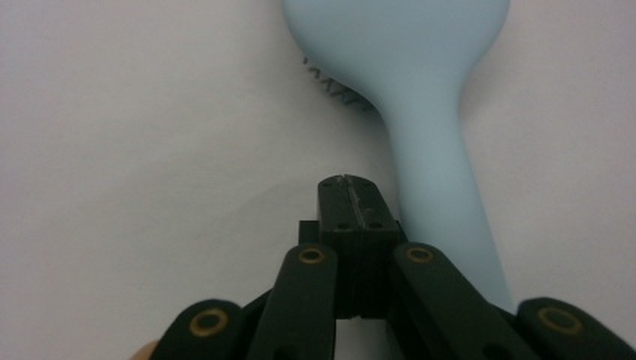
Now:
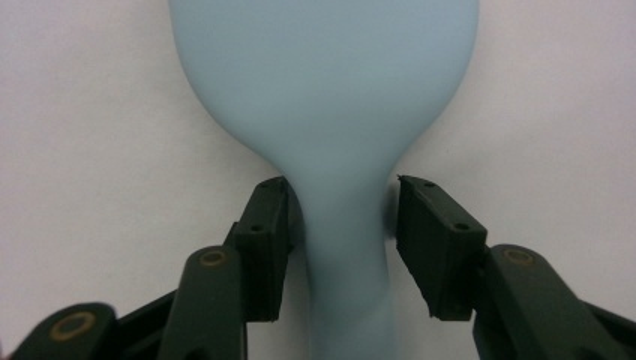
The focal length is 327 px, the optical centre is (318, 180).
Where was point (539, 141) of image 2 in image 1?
[588, 101]
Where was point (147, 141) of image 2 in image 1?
[238, 126]
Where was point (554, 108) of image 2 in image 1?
[593, 73]
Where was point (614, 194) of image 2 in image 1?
out of view
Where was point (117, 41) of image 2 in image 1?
[219, 55]
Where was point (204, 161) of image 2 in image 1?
[287, 138]
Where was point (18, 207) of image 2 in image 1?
[123, 188]
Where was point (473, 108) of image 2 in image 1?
[519, 79]
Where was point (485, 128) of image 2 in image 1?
[534, 94]
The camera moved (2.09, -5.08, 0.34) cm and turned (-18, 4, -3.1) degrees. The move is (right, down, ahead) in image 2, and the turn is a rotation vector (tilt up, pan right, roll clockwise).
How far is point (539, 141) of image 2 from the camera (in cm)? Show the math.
Match in image 1: (588, 101)
Lens distortion: small
With the camera's turn undone = (588, 101) rotated by (18, -4, 3.1) degrees = (589, 4)
Shift in y = 4 - 141 = -137 px
Pixels from centre = 4 - 180 = -176 px
Depth = (focal length × move down - pixels from centre × move ahead) / shift = (327 × (-5.08) - (-176) × 0.34) / (-137) = (-1661.16 - (-59.84)) / (-137) = -1601.32 / (-137) = 11.7 cm
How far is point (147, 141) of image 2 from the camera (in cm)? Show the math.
Match in image 1: (238, 126)
Lens distortion: small
With the camera's turn undone = (238, 126) rotated by (18, -4, 3.1) degrees = (209, 2)
Shift in y = 2 - 141 = -139 px
Pixels from centre = 2 - 180 = -178 px
Depth = (focal length × move down - pixels from centre × move ahead) / shift = (327 × (-5.08) - (-178) × 0.34) / (-139) = (-1661.16 - (-60.52)) / (-139) = -1600.64 / (-139) = 11.5 cm
